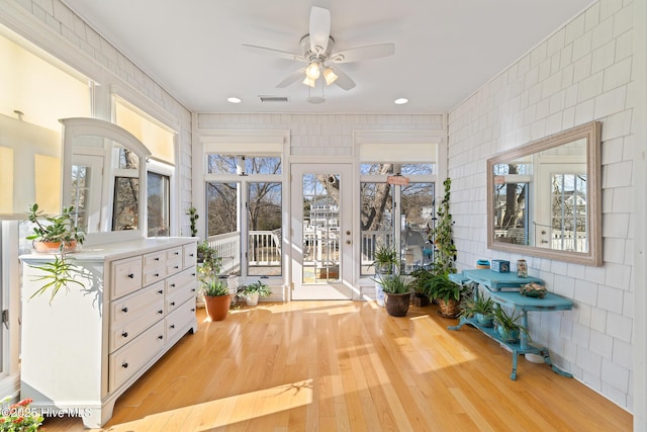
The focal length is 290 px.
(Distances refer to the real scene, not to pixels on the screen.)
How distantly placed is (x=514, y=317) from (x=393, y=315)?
4.23ft

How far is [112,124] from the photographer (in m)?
2.50

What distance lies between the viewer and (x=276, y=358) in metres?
2.60

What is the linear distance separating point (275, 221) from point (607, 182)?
361 centimetres

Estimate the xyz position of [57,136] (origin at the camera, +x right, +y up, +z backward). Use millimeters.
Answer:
(-1918, 575, -2076)

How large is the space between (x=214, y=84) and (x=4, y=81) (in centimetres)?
188

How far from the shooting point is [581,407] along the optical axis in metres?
1.96

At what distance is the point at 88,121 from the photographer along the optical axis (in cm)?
226

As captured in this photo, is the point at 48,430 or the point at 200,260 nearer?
the point at 48,430

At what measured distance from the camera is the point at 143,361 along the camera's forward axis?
219 cm

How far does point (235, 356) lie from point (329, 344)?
90 centimetres

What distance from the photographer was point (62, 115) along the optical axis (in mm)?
2131

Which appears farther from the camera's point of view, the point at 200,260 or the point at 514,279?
the point at 200,260

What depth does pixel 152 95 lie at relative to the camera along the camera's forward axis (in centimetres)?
323

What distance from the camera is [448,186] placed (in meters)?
4.23

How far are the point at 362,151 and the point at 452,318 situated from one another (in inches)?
102

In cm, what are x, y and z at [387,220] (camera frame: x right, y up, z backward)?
(99, -6, -443)

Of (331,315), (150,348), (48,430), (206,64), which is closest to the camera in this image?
(48,430)

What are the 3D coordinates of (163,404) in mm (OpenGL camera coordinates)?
(-1113, -1307, -2004)

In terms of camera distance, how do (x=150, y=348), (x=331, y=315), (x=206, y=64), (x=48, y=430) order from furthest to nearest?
(x=331, y=315), (x=206, y=64), (x=150, y=348), (x=48, y=430)

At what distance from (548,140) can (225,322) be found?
3.79 m

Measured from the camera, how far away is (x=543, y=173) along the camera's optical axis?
2578mm
